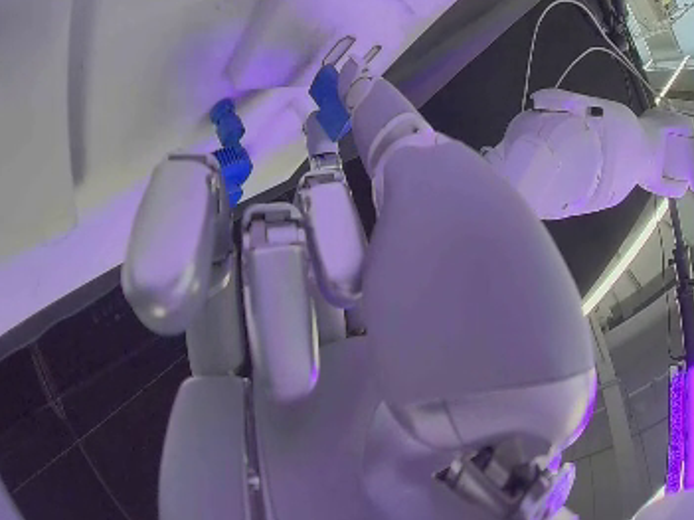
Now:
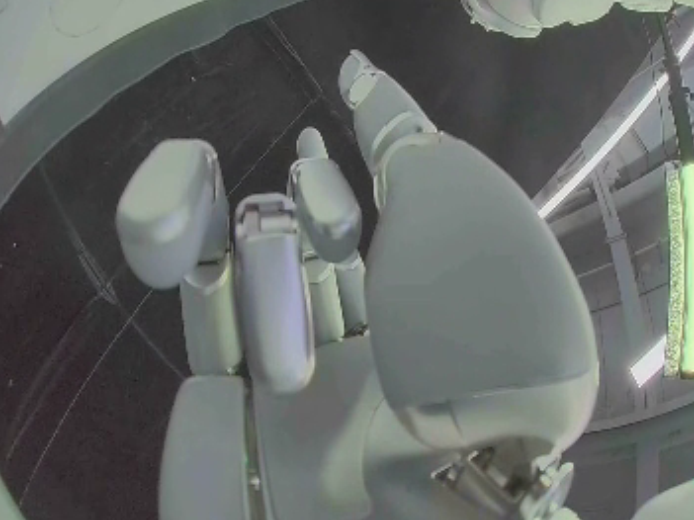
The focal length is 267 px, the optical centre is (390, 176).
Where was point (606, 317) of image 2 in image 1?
[596, 461]
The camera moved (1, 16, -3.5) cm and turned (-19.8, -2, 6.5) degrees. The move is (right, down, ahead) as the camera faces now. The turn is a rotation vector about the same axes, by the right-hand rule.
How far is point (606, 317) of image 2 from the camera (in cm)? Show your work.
Match in image 1: (596, 461)
Lens distortion: too large to triangulate
Estimated depth: about 210.4 cm
